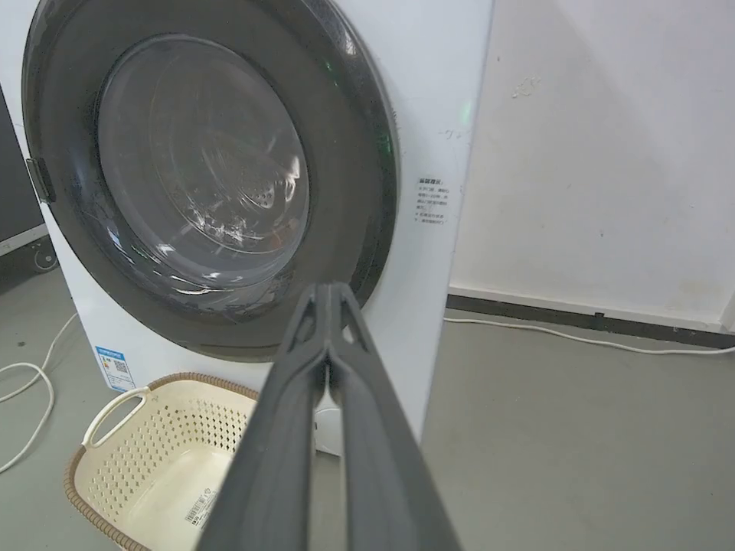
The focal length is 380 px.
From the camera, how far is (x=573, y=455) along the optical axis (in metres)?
0.689

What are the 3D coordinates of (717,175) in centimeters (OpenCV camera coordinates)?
(69.7, -20.0, 80.5)

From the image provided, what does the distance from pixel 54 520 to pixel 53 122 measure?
584 millimetres

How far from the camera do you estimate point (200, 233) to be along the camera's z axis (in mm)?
518

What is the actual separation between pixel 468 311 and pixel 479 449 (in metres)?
0.420

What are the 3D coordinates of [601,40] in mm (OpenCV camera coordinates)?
(436, -440, 734)

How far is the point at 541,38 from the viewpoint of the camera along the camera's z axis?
751 mm

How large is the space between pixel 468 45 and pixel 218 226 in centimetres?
36.5

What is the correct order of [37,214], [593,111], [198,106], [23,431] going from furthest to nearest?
[37,214]
[593,111]
[23,431]
[198,106]

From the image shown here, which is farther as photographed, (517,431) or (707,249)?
(707,249)

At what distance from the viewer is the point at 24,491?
533 millimetres

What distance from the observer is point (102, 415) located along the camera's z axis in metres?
0.483

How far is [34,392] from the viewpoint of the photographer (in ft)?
2.323

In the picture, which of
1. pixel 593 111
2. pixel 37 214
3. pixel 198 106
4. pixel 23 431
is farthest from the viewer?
pixel 37 214

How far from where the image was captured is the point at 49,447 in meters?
0.605

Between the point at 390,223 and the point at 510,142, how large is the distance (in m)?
0.610

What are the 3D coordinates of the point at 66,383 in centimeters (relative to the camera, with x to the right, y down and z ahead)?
(-65.8, 24.0, 74.1)

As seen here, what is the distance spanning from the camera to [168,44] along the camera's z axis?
1.214 ft

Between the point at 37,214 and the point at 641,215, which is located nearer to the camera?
the point at 641,215

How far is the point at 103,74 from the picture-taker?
397mm

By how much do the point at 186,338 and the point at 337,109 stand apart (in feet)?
1.241

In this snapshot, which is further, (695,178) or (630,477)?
(695,178)

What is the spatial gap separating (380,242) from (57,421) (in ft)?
2.479
